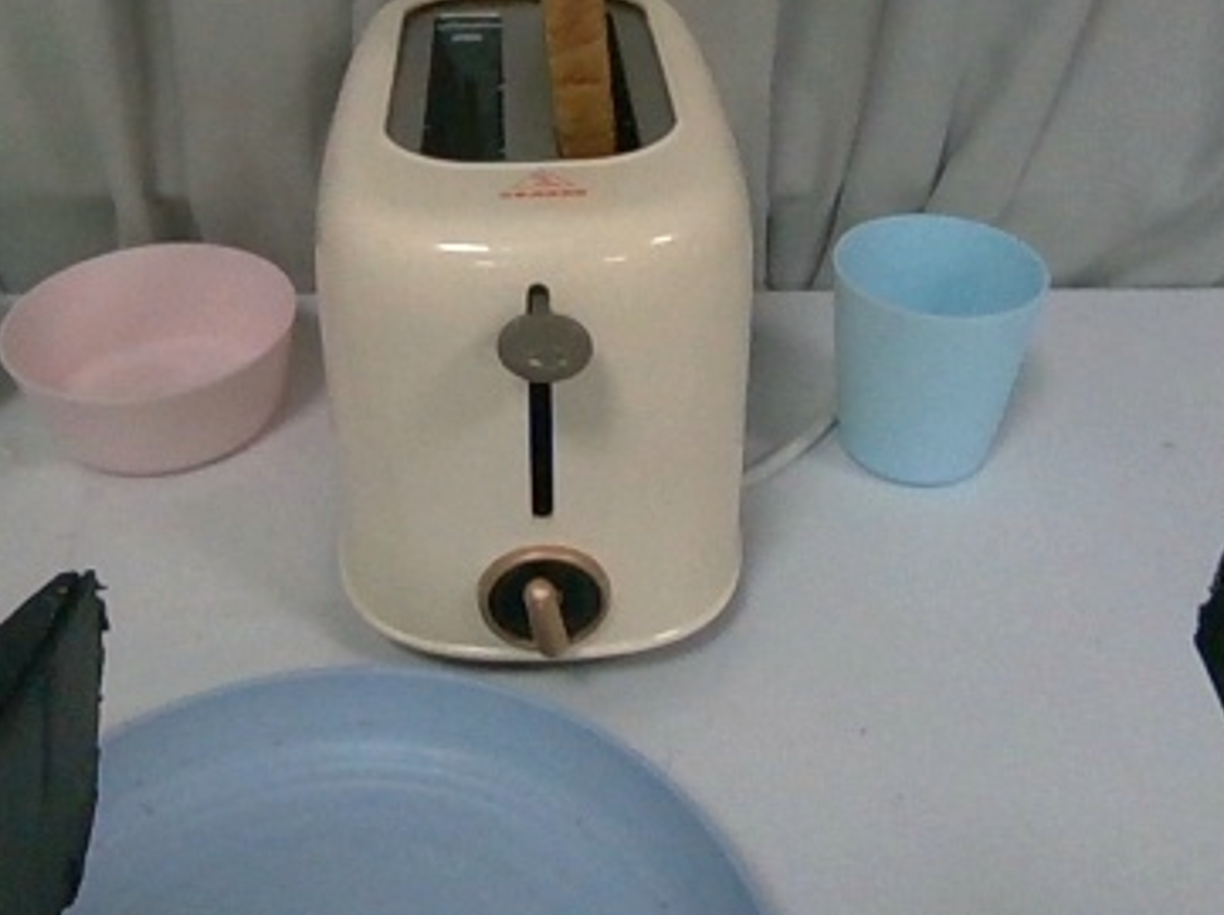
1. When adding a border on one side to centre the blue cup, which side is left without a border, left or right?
Left.
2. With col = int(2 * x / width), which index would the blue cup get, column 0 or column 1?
Column 1.
